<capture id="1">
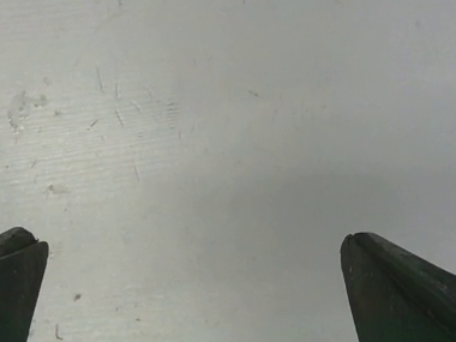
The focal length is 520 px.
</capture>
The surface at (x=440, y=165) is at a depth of 355 mm.
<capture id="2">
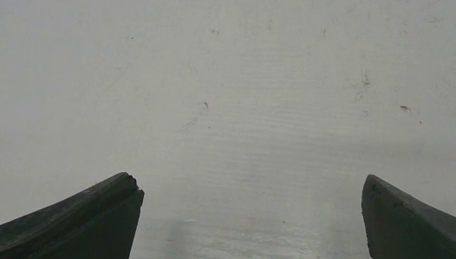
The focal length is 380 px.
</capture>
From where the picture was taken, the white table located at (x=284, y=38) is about 241 mm away.
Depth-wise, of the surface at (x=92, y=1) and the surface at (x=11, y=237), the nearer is the surface at (x=11, y=237).
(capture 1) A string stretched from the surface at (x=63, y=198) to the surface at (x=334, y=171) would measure 180 mm.
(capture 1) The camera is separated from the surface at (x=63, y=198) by 338 mm.
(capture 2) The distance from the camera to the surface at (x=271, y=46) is 239 mm.
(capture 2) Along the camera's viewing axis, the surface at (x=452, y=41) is 228 mm out.
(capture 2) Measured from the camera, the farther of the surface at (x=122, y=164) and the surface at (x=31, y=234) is the surface at (x=122, y=164).
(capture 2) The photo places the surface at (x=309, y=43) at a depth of 238 mm.
